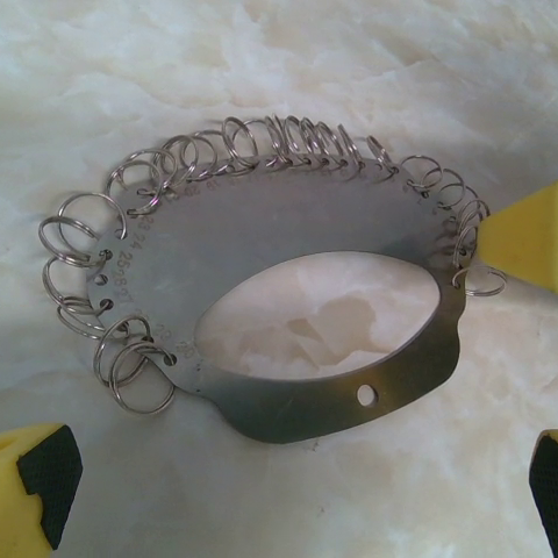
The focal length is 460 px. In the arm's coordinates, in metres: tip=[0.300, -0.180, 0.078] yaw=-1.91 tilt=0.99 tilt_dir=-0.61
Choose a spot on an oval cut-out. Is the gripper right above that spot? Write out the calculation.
Oval cut-out: pixel (320, 320)
Going straight down, the gripper lands at: (226, 475)
Error right in the picture ≈ 0.033 m
Error up in the picture ≈ 0.058 m
Picture right, in the arm's axes = (cos(yaw), sin(yaw)) = (cos(-1.91), sin(-1.91)) = (-0.333, -0.943)
Picture up, in the arm's axes = (-sin(yaw), cos(yaw)) = (0.943, -0.333)
Move = error right × picture right + error up × picture up = 0.033 × (-0.333, -0.943) + 0.058 × (0.943, -0.333) = (0.044, -0.050) m
Goal = tip + move = (0.300, -0.180) + (0.044, -0.050) = (0.344, -0.230) m
Distance to move = √(0.044² + (-0.050)²) = 0.067 m
Lined up (within 0.02 m)? 0.067 ≥ 0.02, so no
